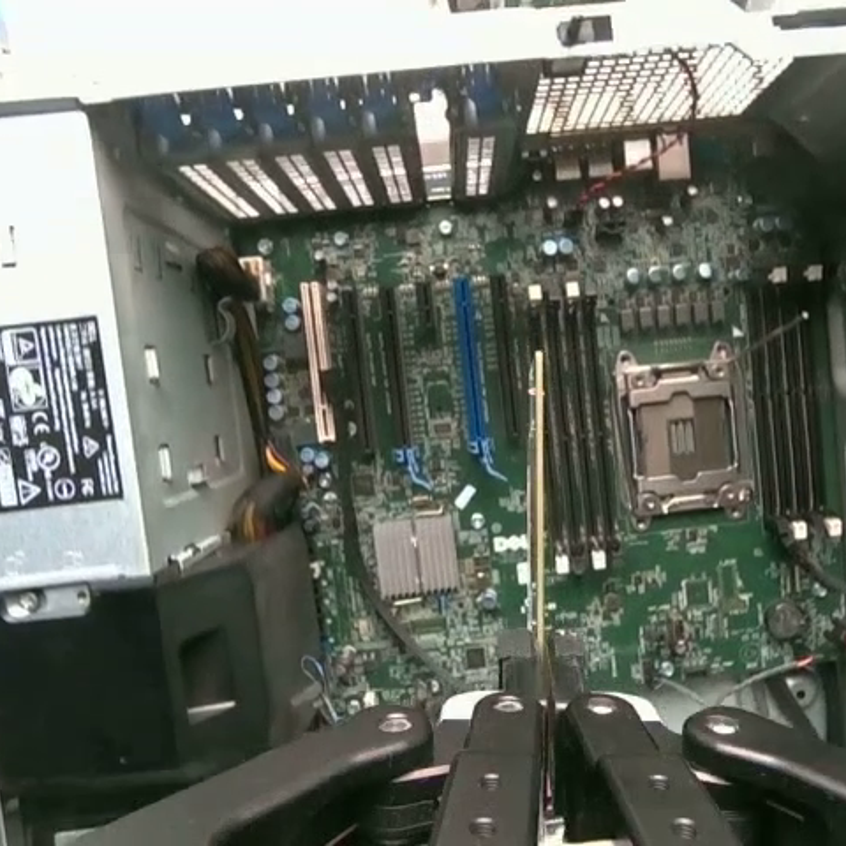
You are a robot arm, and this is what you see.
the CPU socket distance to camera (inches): 15.4
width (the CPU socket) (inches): 2.8
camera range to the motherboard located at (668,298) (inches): 15.3
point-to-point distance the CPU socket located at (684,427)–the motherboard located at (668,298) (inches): 2.9
